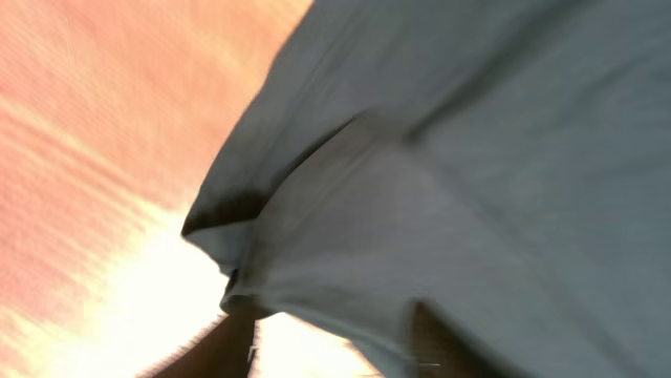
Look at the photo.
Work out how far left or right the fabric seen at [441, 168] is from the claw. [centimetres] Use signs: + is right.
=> 6
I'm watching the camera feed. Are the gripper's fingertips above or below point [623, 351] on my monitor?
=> above
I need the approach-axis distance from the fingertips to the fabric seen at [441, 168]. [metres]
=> 0.12
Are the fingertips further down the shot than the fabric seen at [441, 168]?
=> yes
